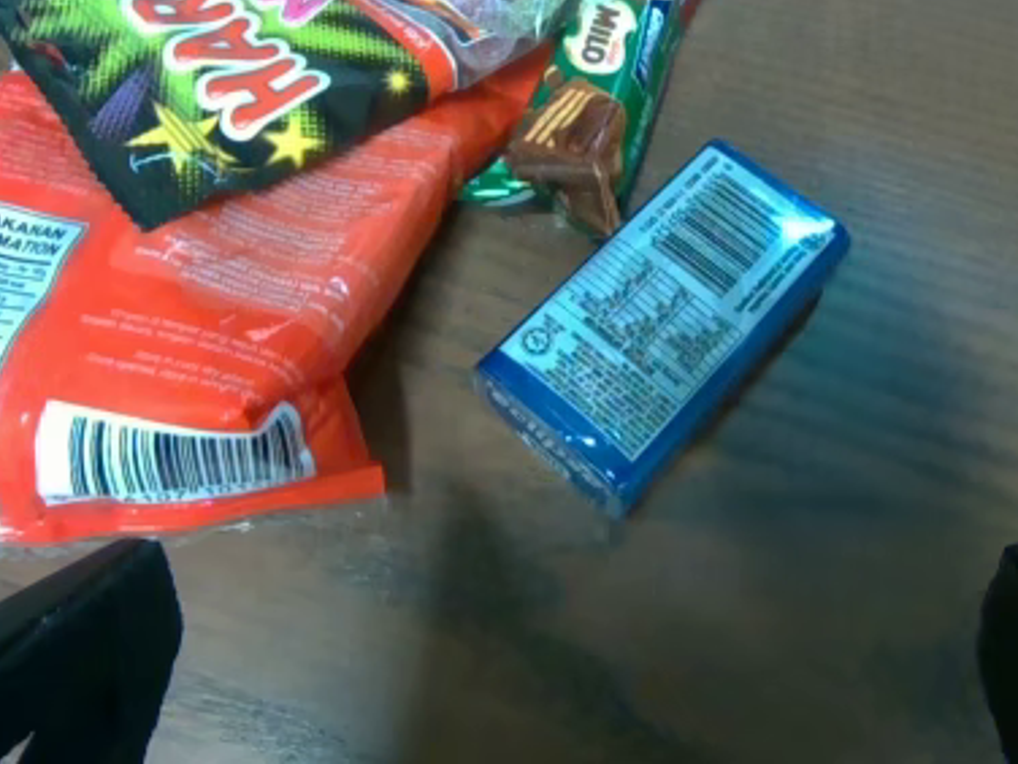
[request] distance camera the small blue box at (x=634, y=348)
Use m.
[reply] about 0.172 metres
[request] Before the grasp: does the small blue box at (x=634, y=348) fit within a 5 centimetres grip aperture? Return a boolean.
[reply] true
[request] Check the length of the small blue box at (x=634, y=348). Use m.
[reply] about 0.077 metres
